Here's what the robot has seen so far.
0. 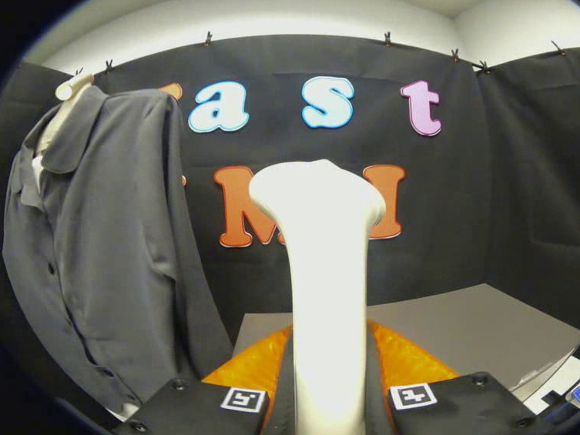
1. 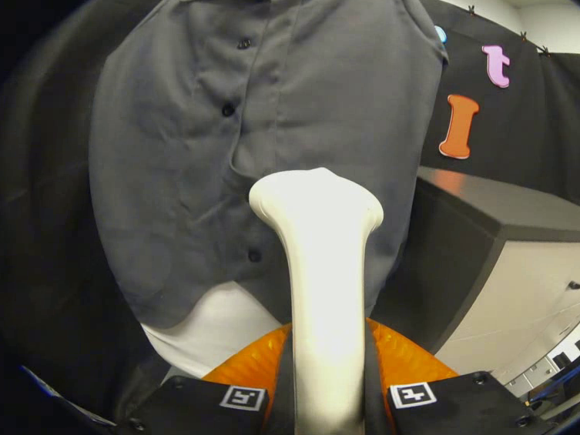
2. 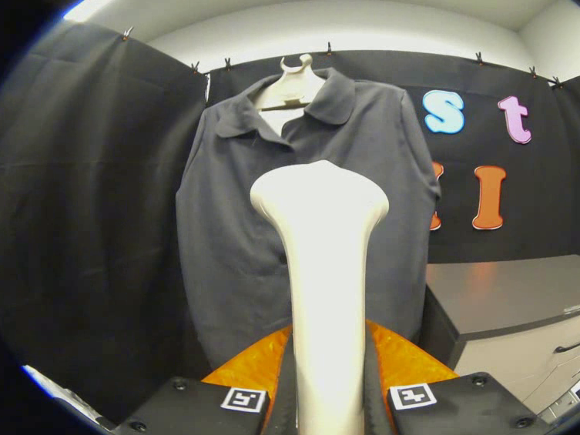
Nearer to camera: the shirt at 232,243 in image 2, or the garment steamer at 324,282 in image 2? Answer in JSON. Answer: {"result": "garment steamer"}
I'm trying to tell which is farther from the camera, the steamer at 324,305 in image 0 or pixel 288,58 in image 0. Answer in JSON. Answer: {"result": "pixel 288,58 in image 0"}
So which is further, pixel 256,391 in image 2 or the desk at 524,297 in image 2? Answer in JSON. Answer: {"result": "desk at 524,297 in image 2"}
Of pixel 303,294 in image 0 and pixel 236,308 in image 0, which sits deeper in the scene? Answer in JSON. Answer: {"result": "pixel 236,308 in image 0"}
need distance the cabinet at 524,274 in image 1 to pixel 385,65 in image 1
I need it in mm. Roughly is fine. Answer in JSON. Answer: {"result_mm": 298}
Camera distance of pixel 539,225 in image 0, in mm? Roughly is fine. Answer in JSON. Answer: {"result_mm": 675}
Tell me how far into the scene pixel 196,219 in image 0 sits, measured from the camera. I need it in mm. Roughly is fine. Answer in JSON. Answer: {"result_mm": 920}
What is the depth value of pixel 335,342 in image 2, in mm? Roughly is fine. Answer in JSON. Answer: {"result_mm": 99}
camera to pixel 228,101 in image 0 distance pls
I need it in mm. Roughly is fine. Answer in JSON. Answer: {"result_mm": 887}
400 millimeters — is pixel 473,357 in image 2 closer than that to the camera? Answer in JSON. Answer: {"result": true}
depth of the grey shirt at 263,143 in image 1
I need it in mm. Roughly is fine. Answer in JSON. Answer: {"result_mm": 259}
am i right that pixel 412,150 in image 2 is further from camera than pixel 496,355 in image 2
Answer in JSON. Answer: {"result": true}
